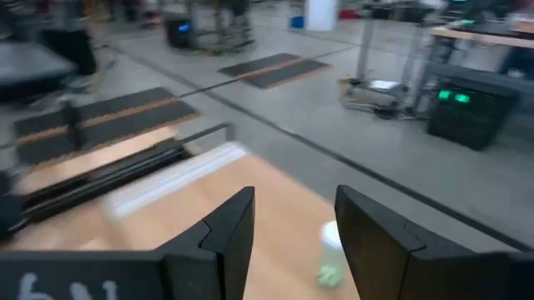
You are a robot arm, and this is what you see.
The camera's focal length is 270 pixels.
the green bottle seen at (329, 255) left or right of hand: right
remaining stroke from the gripper tips to the green bottle seen at (329, 255): 0.087 meters
